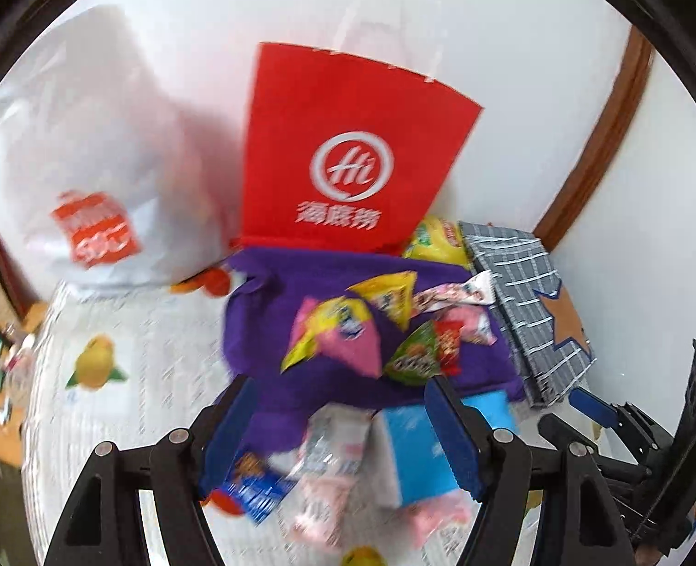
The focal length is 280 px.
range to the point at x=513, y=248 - 49.0 centimeters
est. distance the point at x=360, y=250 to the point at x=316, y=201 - 9.6 centimeters
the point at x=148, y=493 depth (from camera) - 14.8 centimeters
